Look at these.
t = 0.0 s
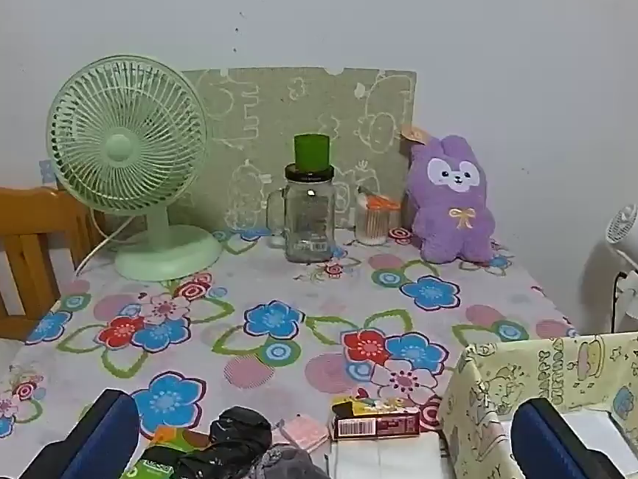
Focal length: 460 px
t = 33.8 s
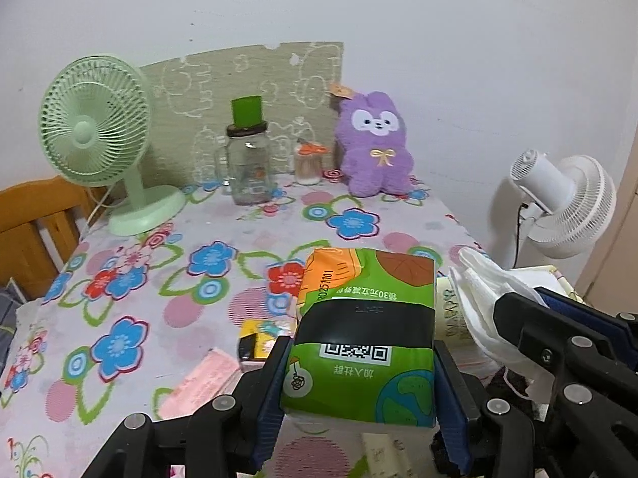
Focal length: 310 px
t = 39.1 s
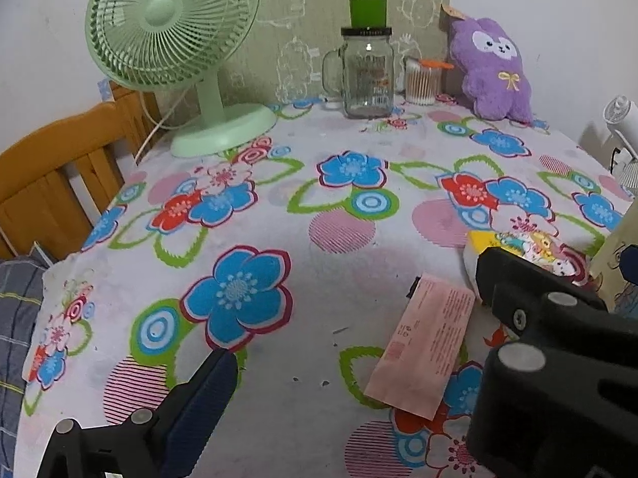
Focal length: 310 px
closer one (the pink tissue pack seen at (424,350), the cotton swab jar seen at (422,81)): the pink tissue pack
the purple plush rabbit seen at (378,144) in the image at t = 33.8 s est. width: 12 cm
